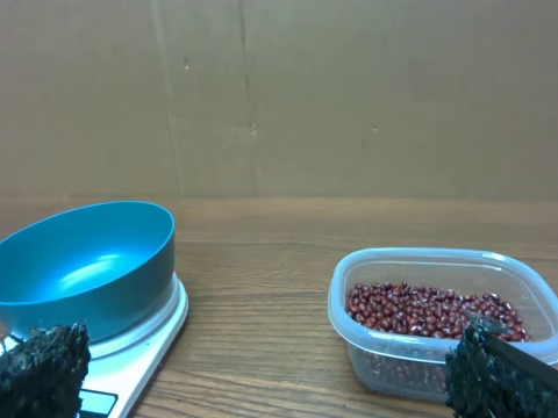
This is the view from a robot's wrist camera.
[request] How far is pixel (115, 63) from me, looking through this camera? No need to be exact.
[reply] Close to 0.61 meters.
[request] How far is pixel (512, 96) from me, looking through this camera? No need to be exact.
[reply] Close to 0.52 meters.
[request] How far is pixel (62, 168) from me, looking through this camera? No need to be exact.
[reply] Close to 0.72 meters.
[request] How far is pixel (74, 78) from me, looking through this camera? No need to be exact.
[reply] Close to 0.63 meters.
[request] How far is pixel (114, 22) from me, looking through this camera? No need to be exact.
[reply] Close to 0.58 meters.
